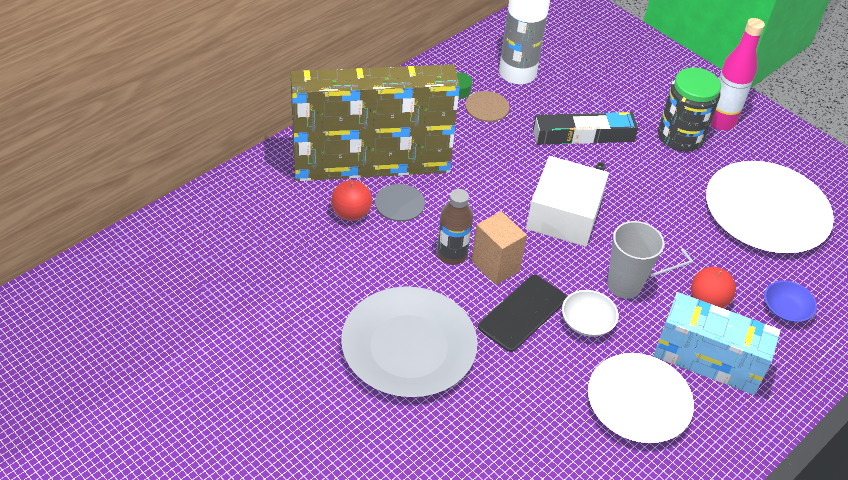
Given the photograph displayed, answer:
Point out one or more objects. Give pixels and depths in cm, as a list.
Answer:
- coaster [399, 202]: 188.0 cm
- bottle [455, 229]: 173.2 cm

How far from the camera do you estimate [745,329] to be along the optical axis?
1629 millimetres

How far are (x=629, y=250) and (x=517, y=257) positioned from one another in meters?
0.187

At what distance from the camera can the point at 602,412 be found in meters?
1.605

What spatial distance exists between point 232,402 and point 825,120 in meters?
2.499

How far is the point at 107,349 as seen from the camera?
1.641m

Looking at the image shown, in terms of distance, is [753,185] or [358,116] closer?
[358,116]

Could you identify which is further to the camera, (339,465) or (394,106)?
(394,106)

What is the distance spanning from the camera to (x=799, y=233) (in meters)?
1.888

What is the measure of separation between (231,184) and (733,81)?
935 mm

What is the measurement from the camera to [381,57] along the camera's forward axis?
2.074 metres

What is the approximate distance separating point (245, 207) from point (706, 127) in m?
0.853

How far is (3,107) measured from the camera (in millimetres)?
1506

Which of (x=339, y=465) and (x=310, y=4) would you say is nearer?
(x=339, y=465)

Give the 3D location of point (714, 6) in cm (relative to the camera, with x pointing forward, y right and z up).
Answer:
(338.5, 91.6, 73.6)

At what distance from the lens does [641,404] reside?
1631mm

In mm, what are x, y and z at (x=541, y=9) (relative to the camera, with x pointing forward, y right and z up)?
(1992, 218, 428)

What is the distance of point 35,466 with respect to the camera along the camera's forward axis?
4.932 ft
